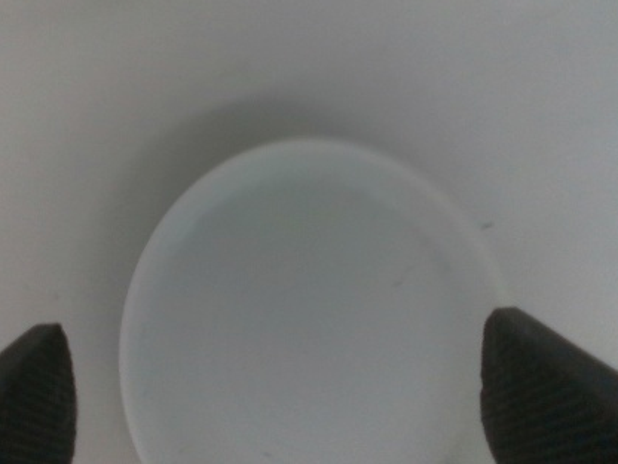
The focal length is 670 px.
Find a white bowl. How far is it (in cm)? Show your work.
Location: (314, 293)
Edges: (127, 301), (507, 301)
Size in pixels = 507 - 127 = 380 px
True size: about 19.6 cm
Distance from the camera = focal length * true size / size in pixels = 670 * 19.6 / 380 = 34.6 cm
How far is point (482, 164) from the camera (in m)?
0.382
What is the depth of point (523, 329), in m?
0.107
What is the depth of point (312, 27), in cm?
38.1
